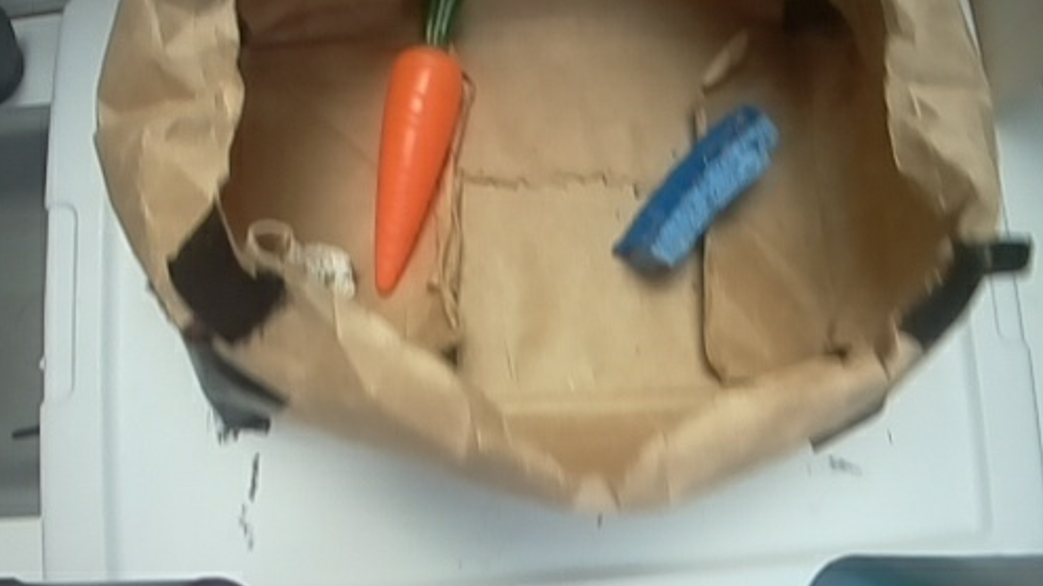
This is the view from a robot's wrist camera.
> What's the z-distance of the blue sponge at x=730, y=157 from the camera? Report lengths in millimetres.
The blue sponge at x=730, y=157 sits about 261 mm away.
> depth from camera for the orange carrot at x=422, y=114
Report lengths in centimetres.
I'd estimate 26.7 cm.
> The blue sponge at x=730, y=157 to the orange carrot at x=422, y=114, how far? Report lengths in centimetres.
11.9 cm or so.
